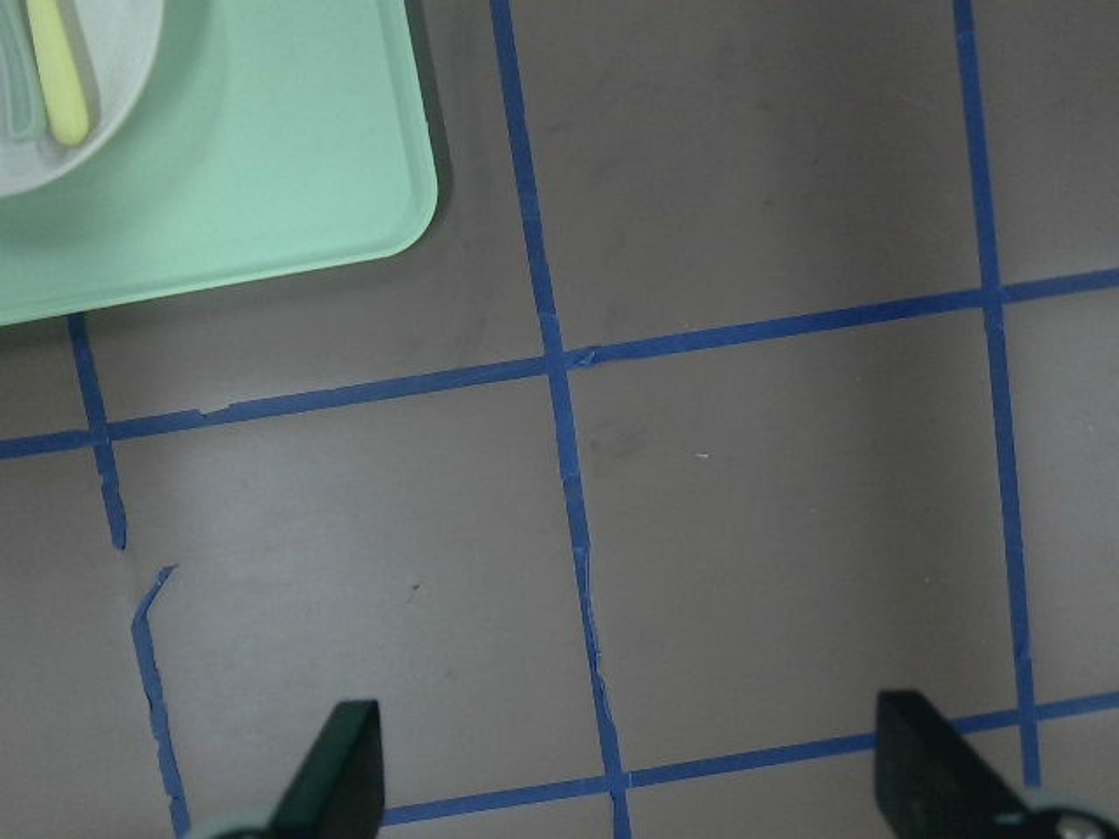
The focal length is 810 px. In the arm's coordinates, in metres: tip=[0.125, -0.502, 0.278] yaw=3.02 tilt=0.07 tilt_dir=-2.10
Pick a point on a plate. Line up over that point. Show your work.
Plate: at (114, 42)
Spot straight below the gripper: (575, 508)
Offset right in the image ~ -0.228 m
Offset up in the image ~ 0.248 m
Image right, in the arm's axes = (cos(yaw), sin(yaw)) = (cos(3.02), sin(3.02)) = (-0.993, 0.121)
Image up, in the arm's axes = (-sin(yaw), cos(yaw)) = (-0.121, -0.993)
Move = offset right * image right + offset up * image up = -0.228 * (-0.993, 0.121) + 0.248 * (-0.121, -0.993) = (0.196, -0.274) m
Goal = tip + move = (0.125, -0.502) + (0.196, -0.274) = (0.321, -0.776) m
Length of the move = sqrt(0.196**2 + (-0.274)**2) = 0.337 m
Already lined up (within 0.02 m)? 0.337 >= 0.02, so no
